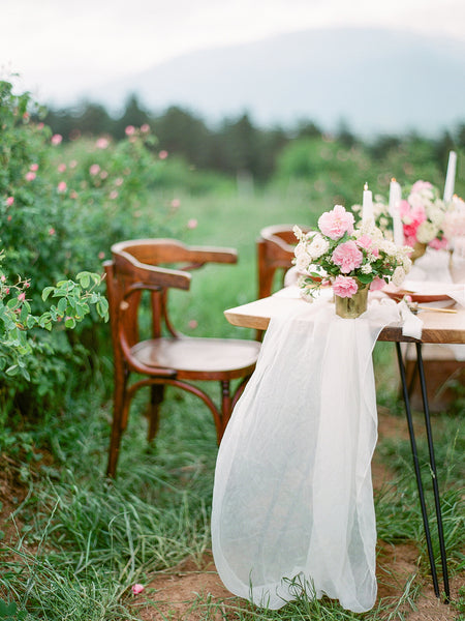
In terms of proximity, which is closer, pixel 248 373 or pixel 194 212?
pixel 248 373

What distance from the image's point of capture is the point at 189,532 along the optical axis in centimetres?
221

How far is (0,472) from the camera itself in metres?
2.30

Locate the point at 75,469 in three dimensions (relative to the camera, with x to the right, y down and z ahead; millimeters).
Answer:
(-647, 655, 2562)

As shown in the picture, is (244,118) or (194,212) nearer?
(194,212)

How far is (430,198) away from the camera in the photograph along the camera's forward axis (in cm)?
243

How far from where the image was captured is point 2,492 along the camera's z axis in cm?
223

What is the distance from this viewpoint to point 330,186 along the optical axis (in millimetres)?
6062

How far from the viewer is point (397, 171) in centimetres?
596

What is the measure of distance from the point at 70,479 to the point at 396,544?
4.00 ft

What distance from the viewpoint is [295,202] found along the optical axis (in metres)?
8.94

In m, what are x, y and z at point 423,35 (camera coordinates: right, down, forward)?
(2.67, -3.85, 8.70)

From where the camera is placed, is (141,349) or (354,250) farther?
(141,349)

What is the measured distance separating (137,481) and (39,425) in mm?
495

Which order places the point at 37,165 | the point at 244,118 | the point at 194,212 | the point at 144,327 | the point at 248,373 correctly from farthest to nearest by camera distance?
the point at 244,118 → the point at 194,212 → the point at 144,327 → the point at 37,165 → the point at 248,373

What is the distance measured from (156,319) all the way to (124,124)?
6.97m

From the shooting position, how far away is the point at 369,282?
165 cm

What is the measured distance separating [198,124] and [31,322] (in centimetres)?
1097

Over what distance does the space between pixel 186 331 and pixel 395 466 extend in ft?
5.59

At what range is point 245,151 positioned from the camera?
12.6m

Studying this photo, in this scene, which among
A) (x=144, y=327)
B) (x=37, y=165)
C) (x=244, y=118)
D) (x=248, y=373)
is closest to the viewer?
(x=248, y=373)

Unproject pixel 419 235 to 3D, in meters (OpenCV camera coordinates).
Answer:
(0.71, -0.29, 2.37)

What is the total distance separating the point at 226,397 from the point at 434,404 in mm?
1617
